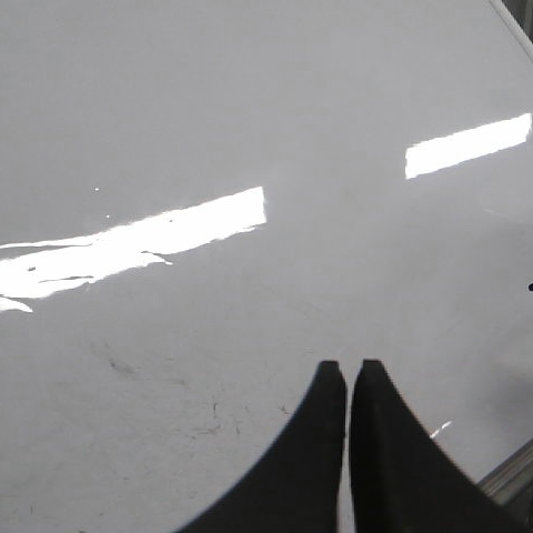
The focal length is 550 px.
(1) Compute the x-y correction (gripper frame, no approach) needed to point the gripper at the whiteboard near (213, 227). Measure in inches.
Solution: 3.1 left and 1.4 down
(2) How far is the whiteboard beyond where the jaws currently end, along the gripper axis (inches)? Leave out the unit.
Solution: 8.6
